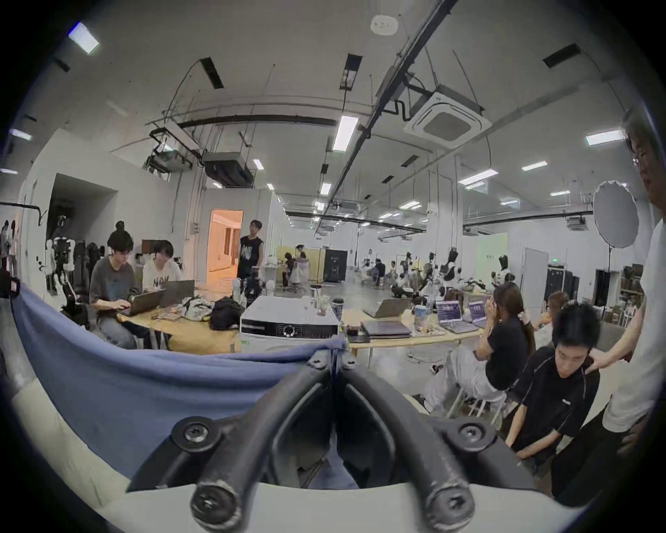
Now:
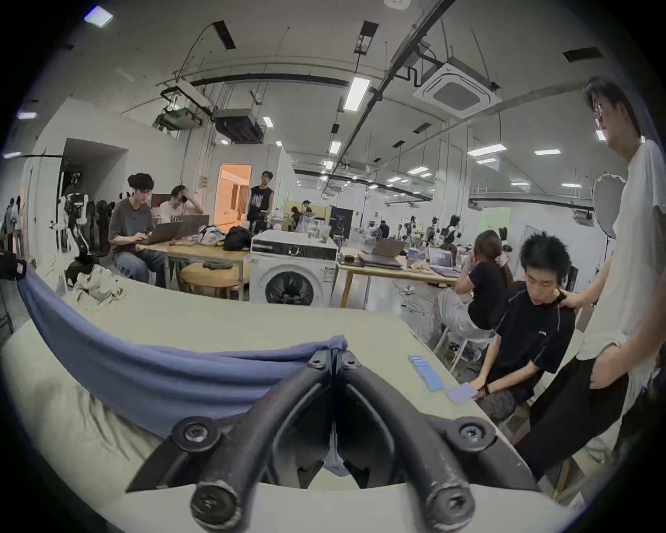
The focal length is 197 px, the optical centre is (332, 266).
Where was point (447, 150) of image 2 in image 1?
[437, 180]
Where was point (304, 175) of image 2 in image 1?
[296, 217]
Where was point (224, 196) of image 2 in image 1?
[217, 241]
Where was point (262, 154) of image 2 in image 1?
[253, 198]
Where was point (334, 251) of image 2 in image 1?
[335, 327]
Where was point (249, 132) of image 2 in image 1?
[239, 177]
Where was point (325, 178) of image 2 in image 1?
[317, 219]
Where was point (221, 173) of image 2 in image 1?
[213, 217]
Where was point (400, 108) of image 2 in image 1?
[389, 143]
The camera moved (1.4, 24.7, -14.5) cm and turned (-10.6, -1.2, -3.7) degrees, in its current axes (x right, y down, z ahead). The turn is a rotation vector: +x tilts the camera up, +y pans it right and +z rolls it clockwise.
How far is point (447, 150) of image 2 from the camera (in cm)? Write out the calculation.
In image 1: (437, 180)
Lens distortion: too large to triangulate
Depth by eye ≈ 486.7 cm
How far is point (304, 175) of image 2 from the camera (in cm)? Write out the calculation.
In image 1: (296, 217)
Lens distortion: too large to triangulate
Depth by eye ≈ 711.3 cm
